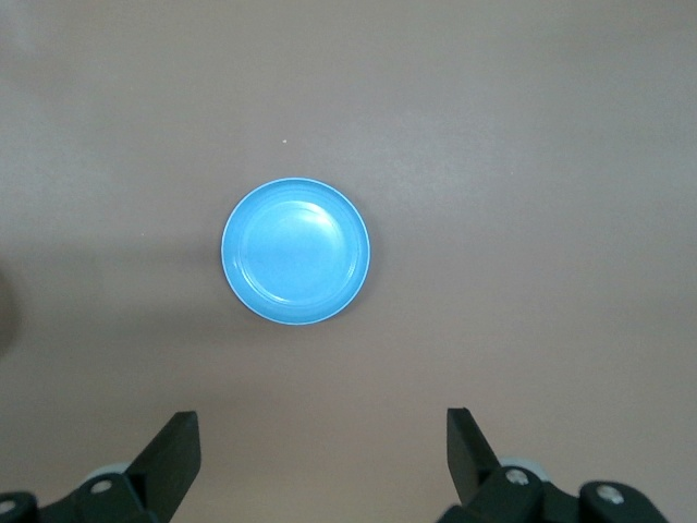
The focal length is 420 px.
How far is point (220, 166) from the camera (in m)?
0.558
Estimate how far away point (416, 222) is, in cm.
57.7
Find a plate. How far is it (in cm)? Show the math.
Pixel: (296, 244)
Edge pixels: (221, 251), (369, 251)
Size in pixels = 369 - 221 = 148 px
Actual size: about 19.6 cm
Depth = focal length * actual size / size in pixels = 420 * 19.6 / 148 = 55.6 cm
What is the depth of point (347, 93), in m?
0.551
